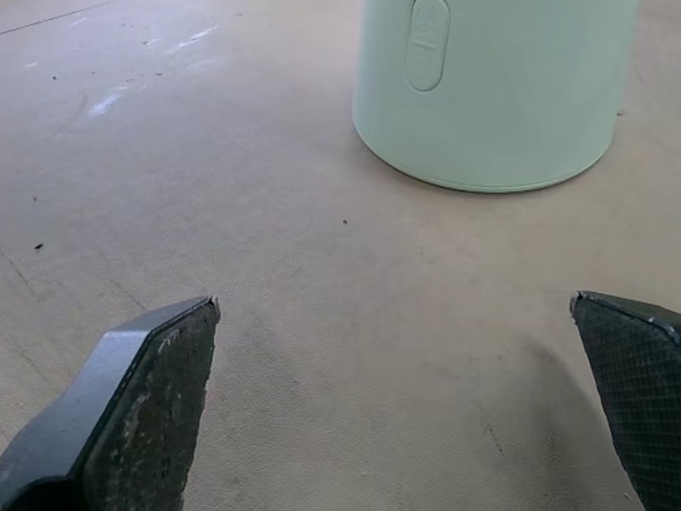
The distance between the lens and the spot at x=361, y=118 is 160 millimeters.
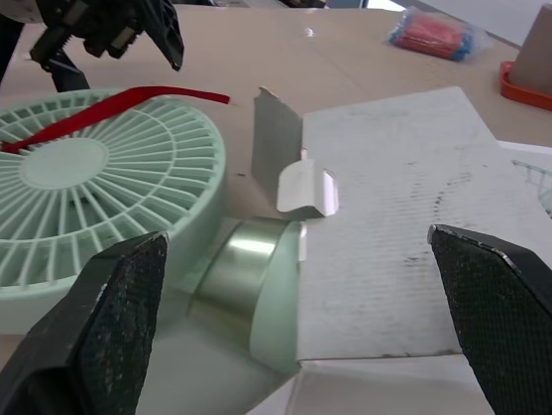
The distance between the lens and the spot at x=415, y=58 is 572 millimeters.
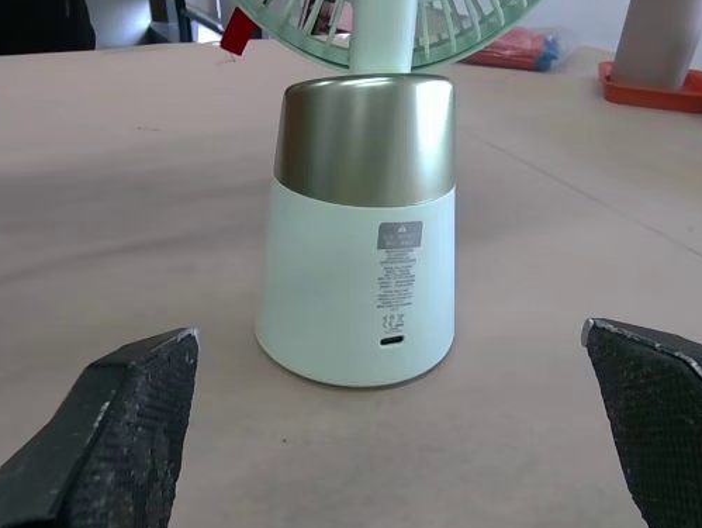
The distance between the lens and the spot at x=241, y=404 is 192 millimeters.
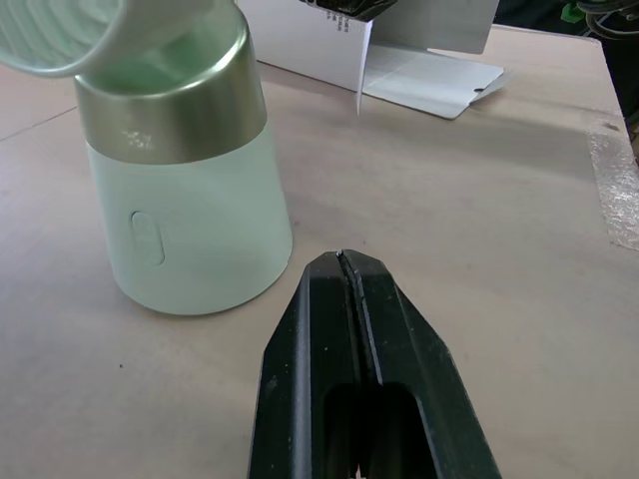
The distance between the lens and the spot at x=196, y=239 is 141 millimeters.
